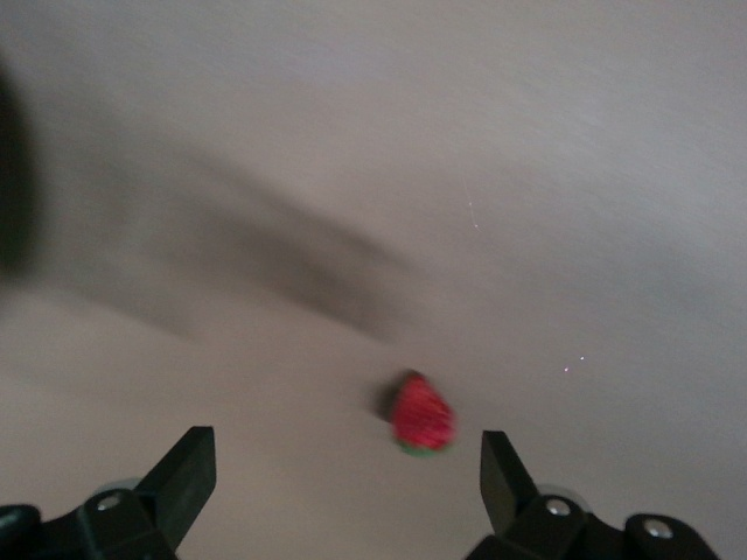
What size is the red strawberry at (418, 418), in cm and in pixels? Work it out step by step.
Actual span: about 3.3 cm
Endpoints: (398, 394), (443, 447)
Span in pixels = sqrt((443 - 398)^2 + (447 - 394)^2) = 70 px
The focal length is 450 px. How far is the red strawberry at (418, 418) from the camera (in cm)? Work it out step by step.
Depth = focal length * actual span / span in pixels = 450 * 3.3 / 70 = 21.2 cm
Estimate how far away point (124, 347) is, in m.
0.217
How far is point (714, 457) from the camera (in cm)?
24.0
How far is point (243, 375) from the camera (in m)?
0.223
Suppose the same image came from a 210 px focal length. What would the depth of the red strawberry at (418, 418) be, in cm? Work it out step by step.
Depth = focal length * actual span / span in pixels = 210 * 3.3 / 70 = 9.9 cm
